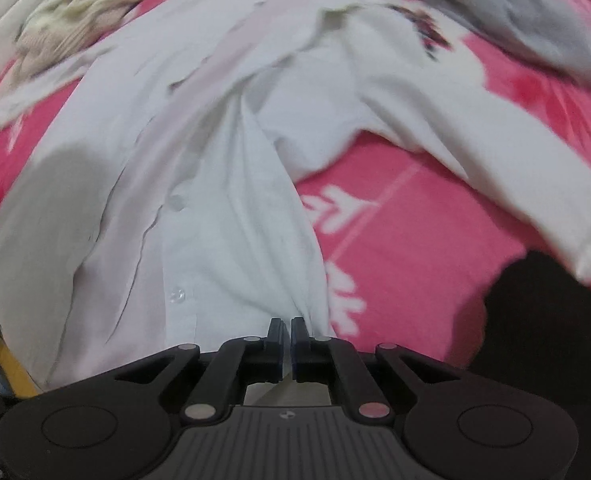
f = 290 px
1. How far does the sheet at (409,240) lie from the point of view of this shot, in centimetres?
18.8 cm
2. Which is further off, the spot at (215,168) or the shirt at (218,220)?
the spot at (215,168)
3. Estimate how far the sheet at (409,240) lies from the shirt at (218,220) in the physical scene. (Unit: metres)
0.122 m
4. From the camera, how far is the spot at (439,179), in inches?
7.9 in
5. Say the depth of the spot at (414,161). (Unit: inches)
8.2 in
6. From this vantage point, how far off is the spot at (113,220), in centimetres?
22.4 cm
